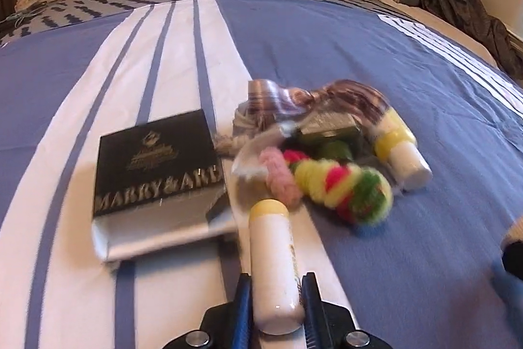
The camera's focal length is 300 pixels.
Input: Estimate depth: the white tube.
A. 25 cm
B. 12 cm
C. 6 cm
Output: B. 12 cm
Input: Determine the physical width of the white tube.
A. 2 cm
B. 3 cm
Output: A. 2 cm
